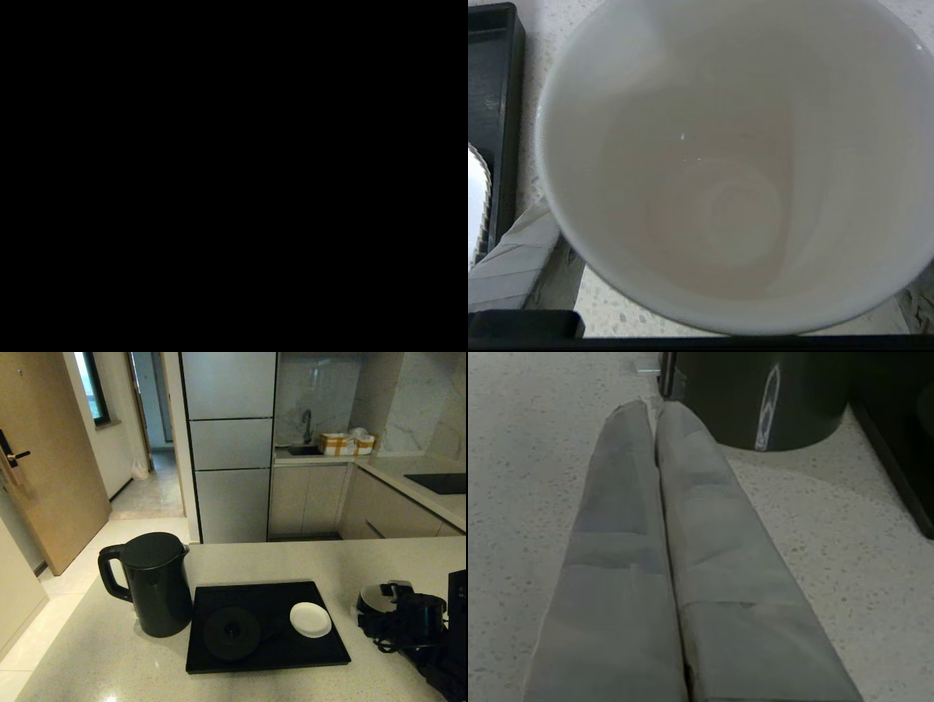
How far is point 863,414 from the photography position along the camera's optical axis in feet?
1.709

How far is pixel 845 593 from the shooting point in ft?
1.340

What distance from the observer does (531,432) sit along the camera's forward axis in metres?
0.482

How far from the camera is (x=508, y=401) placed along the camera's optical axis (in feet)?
1.661

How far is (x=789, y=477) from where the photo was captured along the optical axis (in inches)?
18.74

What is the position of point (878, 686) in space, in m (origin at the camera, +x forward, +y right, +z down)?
(0.367, 0.086, 0.079)

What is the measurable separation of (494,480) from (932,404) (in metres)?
0.319

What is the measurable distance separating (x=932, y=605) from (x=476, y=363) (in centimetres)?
38.2

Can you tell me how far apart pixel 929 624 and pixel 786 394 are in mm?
167

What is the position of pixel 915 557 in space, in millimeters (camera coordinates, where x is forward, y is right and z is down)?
(436, 125, 17)

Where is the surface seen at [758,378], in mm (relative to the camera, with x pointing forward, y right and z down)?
(452, 36, -98)

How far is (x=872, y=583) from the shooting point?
0.418 m

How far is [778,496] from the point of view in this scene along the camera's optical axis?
46.1cm

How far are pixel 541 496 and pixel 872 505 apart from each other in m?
0.215

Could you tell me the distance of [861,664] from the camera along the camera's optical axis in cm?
37.6

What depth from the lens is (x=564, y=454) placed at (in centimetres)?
46.8
